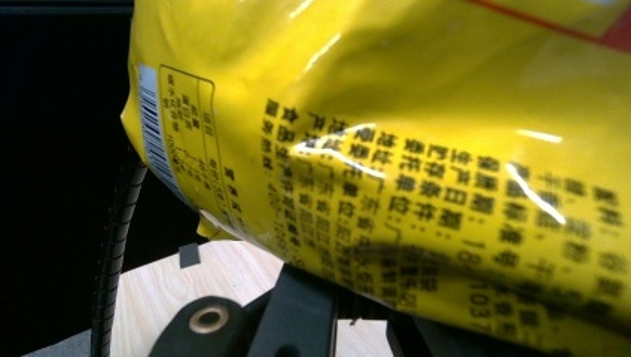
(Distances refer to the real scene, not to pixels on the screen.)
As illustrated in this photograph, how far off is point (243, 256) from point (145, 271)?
0.349 feet

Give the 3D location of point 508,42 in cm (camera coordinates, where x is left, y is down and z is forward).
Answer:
(-3.0, -2.1, 5.0)

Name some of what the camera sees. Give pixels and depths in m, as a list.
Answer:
- yellow snack bag (415, 149): 0.053 m

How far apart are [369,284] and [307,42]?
4.5cm

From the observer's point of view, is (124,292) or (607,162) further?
(124,292)

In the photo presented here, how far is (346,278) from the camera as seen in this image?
0.205 feet

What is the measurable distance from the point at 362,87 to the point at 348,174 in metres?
0.015

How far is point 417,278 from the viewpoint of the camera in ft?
0.183

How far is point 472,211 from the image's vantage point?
4.9 centimetres

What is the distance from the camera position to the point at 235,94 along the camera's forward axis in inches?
2.36

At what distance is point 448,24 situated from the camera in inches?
1.97

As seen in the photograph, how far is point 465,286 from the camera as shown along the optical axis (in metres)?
0.053

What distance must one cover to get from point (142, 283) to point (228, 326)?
12.73 inches

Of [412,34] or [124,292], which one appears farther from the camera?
[124,292]

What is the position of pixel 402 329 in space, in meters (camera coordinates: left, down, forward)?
(-0.019, 0.033, 0.071)

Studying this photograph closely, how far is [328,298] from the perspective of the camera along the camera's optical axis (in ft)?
0.216

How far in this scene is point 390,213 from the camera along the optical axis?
5.3cm
